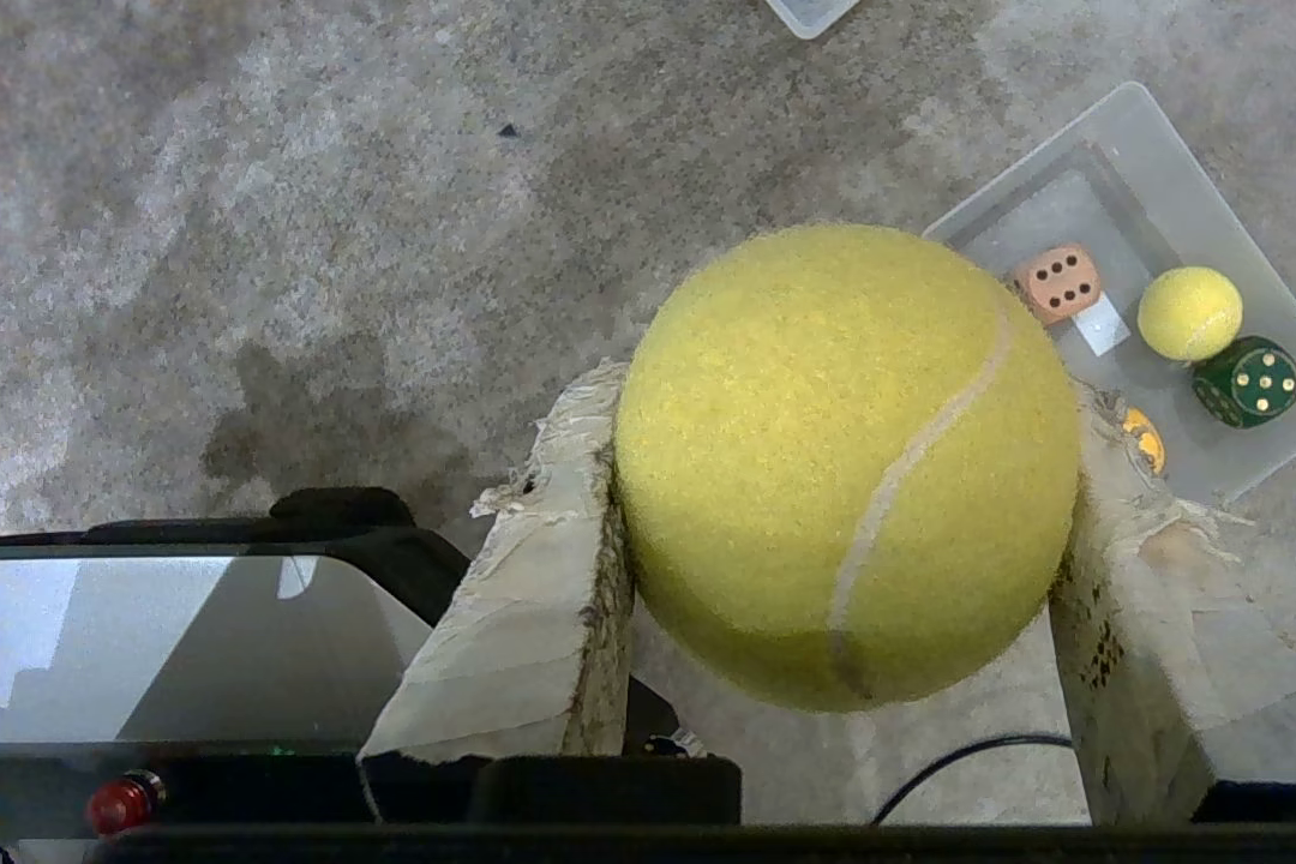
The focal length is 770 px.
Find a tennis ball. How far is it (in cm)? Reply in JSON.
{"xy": [1193, 307], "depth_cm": 51.9}
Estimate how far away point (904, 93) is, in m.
0.577
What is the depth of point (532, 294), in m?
0.600
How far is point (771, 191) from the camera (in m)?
0.586
